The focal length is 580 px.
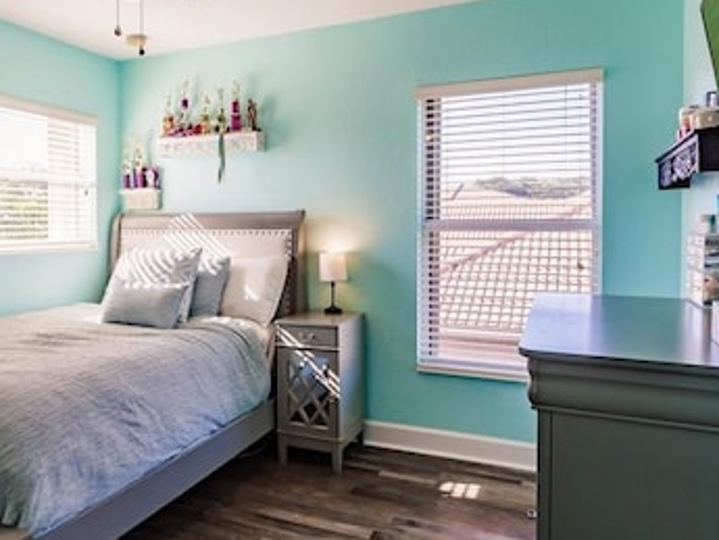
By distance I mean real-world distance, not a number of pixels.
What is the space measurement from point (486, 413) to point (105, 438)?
7.29 feet

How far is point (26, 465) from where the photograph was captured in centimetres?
166

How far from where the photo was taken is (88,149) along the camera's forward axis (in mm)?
3949

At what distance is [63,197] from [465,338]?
283 centimetres

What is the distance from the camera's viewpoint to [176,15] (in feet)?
10.8

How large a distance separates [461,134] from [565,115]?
0.55 meters

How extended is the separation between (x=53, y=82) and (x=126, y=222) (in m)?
1.10

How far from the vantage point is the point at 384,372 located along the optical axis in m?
3.69

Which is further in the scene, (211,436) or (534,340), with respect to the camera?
(211,436)

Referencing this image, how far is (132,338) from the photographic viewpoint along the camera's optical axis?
2.62 metres

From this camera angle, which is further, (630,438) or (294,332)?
(294,332)

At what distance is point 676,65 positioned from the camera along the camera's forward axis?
3.16 m

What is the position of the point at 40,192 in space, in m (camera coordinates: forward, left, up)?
(3.59, 2.14, 0.51)

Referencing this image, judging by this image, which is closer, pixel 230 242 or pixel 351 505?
pixel 351 505

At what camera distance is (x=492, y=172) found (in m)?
3.50

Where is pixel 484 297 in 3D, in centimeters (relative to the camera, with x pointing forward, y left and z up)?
(356, -69, -15)

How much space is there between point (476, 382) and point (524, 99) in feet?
5.34

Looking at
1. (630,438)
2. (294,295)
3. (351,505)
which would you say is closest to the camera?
(630,438)

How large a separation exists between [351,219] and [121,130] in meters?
1.98

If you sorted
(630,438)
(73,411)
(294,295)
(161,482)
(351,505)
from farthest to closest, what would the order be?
(294,295) → (351,505) → (161,482) → (73,411) → (630,438)

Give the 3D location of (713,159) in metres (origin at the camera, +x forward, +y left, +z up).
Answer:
(2.20, -1.18, 0.39)

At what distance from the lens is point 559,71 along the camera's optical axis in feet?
10.8

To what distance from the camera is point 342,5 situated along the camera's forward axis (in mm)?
3312
